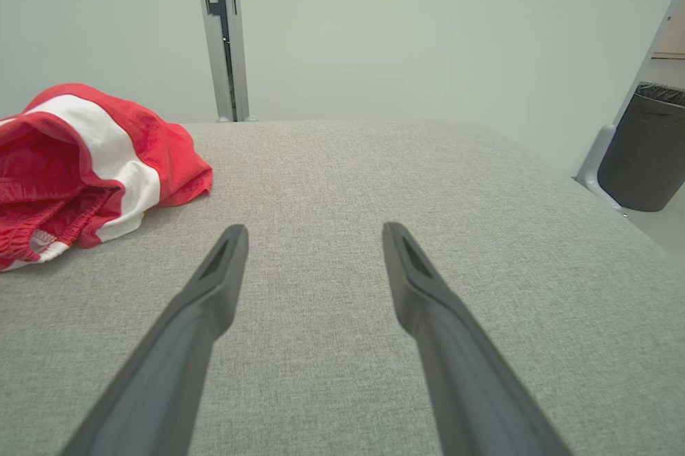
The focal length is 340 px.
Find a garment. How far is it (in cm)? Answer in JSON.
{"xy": [68, 165], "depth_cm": 24.5}
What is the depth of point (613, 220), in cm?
31.2
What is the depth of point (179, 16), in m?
0.724
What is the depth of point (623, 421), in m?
0.175
